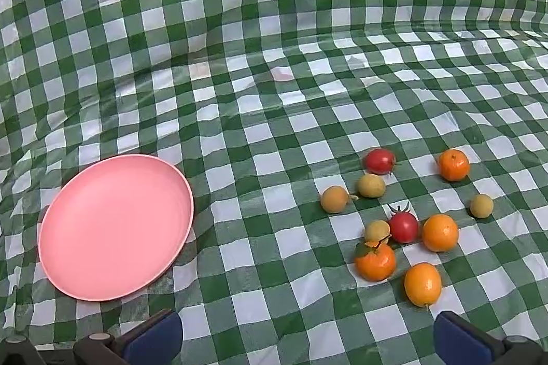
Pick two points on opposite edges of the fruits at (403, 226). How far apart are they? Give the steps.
Actual size: about 3.5 cm
Edge pixels: (401, 211), (407, 244)
Apparent size = sqrt((407 - 401)^2 + (244 - 211)^2) = 34 px
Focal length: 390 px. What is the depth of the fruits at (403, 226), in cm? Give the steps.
Distance = focal length * actual size / apparent size = 390 * 3.5 / 34 = 40.1 cm
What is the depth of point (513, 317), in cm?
33.2
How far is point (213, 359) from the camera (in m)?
0.33
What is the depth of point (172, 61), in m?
0.54
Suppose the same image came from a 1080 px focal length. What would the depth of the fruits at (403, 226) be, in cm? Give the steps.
Distance = focal length * actual size / apparent size = 1080 * 3.5 / 34 = 111.2 cm
